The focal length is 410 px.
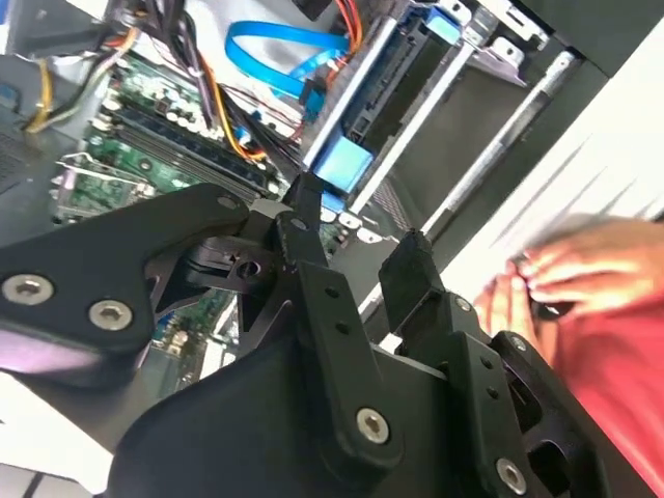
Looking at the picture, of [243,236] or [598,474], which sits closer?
[598,474]

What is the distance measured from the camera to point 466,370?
3.42 inches

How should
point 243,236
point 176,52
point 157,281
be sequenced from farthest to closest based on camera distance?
point 176,52, point 243,236, point 157,281

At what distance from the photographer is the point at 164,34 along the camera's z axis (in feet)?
0.836

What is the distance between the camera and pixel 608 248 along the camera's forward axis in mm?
408

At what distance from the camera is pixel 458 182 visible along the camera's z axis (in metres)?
0.232

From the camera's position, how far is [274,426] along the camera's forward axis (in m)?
0.063

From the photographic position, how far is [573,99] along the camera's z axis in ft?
0.665

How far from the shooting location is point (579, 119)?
0.689 ft

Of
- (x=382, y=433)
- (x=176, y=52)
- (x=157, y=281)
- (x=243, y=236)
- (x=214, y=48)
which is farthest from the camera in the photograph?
(x=214, y=48)

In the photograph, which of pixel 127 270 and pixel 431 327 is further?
pixel 431 327

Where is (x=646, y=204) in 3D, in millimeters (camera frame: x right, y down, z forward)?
(347, -46, 445)

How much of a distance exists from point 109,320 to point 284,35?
208 mm

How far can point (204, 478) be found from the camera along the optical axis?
5.3cm

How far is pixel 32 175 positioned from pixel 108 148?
7.0 centimetres

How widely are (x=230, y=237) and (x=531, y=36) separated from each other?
0.181 m

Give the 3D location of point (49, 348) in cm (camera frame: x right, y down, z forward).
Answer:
(-3.9, 1.4, 5.7)

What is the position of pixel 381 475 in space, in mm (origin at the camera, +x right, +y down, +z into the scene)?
(7, 33, 59)

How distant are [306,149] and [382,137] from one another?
4.9cm

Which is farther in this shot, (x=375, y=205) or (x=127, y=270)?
(x=375, y=205)

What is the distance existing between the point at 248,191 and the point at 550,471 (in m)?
0.326

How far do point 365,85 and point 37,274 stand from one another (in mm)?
192

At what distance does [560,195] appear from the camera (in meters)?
0.430
